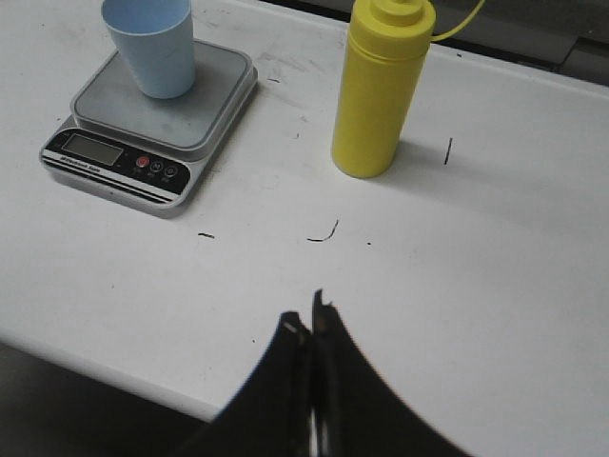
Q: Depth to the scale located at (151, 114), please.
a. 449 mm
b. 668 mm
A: a.
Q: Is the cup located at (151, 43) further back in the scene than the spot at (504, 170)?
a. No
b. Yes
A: a.
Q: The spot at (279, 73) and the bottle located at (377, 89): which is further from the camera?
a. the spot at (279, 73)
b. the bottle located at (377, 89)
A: a.
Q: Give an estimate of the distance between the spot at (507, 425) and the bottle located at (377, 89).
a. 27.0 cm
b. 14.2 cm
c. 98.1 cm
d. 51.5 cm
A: a.
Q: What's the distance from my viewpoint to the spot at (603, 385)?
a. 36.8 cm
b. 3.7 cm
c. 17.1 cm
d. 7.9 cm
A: a.
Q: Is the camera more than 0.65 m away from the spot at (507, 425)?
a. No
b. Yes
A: a.
